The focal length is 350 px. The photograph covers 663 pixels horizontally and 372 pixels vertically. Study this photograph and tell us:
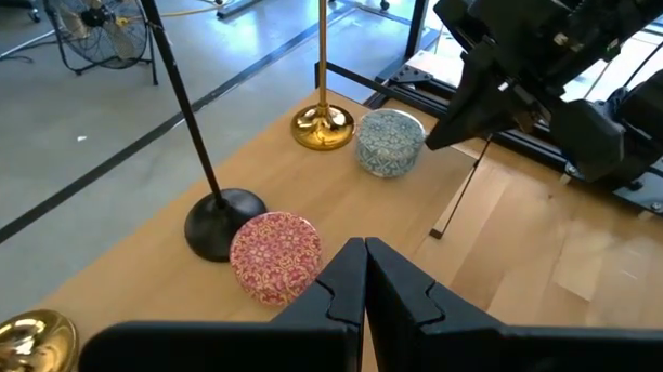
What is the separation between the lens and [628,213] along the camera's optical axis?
1.585 feet

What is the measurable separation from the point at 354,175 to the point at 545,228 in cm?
30.7

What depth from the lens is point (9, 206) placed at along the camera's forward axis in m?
1.461

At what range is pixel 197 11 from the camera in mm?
2562

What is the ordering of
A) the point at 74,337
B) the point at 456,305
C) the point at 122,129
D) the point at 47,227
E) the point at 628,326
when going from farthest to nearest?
1. the point at 122,129
2. the point at 47,227
3. the point at 628,326
4. the point at 74,337
5. the point at 456,305

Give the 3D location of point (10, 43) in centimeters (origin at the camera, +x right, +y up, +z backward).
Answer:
(-202.9, 89.9, -219.6)

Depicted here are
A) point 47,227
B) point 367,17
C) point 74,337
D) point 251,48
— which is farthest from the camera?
point 367,17

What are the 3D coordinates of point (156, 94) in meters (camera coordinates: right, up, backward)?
(-0.974, 0.509, -1.941)

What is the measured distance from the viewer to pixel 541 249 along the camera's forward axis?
1.462ft

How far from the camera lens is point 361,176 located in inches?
12.80

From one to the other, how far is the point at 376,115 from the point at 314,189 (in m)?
0.089

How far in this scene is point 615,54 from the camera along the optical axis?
0.784 feet

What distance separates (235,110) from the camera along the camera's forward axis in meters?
1.871

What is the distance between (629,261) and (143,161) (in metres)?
1.746

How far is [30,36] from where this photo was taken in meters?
2.263

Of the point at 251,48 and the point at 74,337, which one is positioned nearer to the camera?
the point at 74,337

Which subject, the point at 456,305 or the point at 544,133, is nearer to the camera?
the point at 456,305

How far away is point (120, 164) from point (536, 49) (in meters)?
1.777

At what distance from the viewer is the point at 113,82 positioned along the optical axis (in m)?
2.004

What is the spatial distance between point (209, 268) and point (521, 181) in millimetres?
458

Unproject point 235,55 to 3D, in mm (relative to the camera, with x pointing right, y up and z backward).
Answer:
(-603, 818, -2201)

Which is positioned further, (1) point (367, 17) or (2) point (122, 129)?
(1) point (367, 17)

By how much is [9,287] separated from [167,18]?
1.985 m
